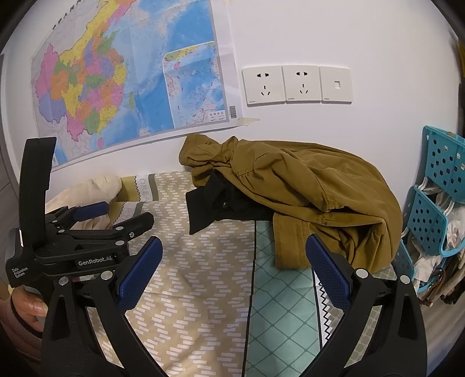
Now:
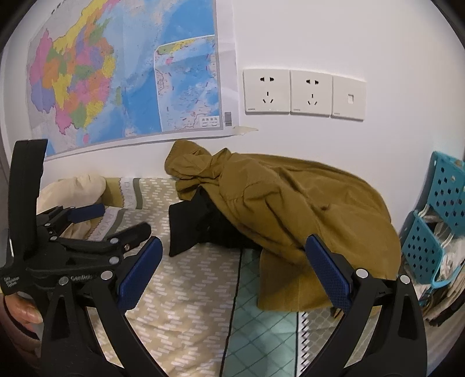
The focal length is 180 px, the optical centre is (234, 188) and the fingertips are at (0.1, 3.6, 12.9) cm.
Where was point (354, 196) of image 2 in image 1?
[351, 167]
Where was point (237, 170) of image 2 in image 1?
[245, 150]
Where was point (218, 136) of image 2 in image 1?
[226, 128]
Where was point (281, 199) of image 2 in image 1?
[285, 165]
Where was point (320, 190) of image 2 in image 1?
[319, 163]
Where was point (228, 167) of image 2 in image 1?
[237, 150]
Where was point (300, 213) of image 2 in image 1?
[302, 173]
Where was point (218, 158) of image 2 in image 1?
[227, 145]
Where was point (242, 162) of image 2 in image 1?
[249, 143]
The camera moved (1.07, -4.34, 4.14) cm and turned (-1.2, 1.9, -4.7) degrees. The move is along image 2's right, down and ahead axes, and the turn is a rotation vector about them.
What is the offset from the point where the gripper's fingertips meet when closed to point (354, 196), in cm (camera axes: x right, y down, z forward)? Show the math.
In image 1: (351, 167)
Lens distortion: too large to triangulate
Depth ≈ 26.5 cm
Right of the camera ≈ 21.1 cm
Down from the camera ≈ 1.5 cm
From the fingertips = (right, down, depth) - fingertips = (21.1, 1.5, 26.5) - (0.1, 3.6, 12.9) = (21.0, -2.1, 13.6) cm
Is that point where the fingertips would close? no
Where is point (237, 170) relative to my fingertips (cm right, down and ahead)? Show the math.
In image 1: (245, 150)
Lens distortion: small
With the camera's turn undone = (245, 150) rotated by (1.2, -1.9, 4.7) degrees = (242, 147)
Parallax in y = 147 - 170 = -23 px
Pixels from centre = 147 - 188 = -41 px
Depth = (focal length * move down - pixels from centre * move ahead) / parallax = (180 * (-4.34) - (-41) * 4.14) / (-23) = (-781.2 - (-169.74)) / (-23) = -611.46 / (-23) = 26.6 cm
Right of the camera = (x - centre x) * depth / focal length = (237 - 234) * 26.6 / 180 = 0.4 cm
Down from the camera = (y - centre y) * depth / focal length = (170 - 188) * 26.6 / 180 = -2.7 cm
From the fingertips = (right, down, depth) - fingertips = (0.4, -2.7, 26.6) - (0.1, 3.6, 12.9) = (0.3, -6.3, 13.7) cm
Is that point where the fingertips would close? no
